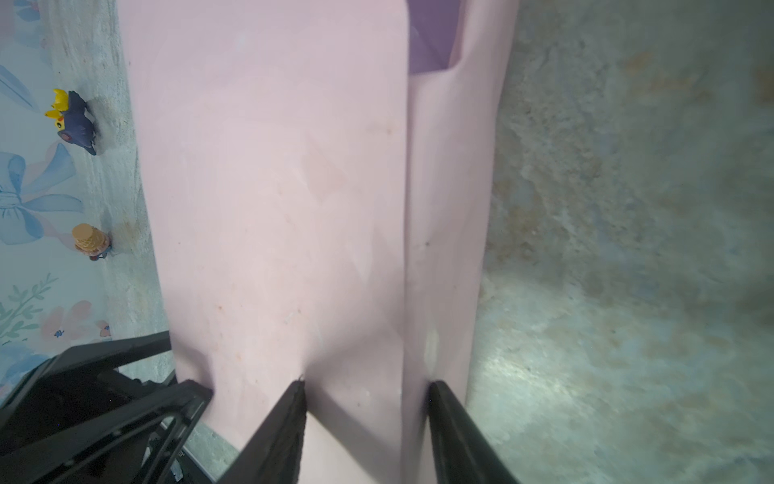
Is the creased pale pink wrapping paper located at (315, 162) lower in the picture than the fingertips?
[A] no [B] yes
A
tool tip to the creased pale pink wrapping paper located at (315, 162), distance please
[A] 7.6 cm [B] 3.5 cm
A
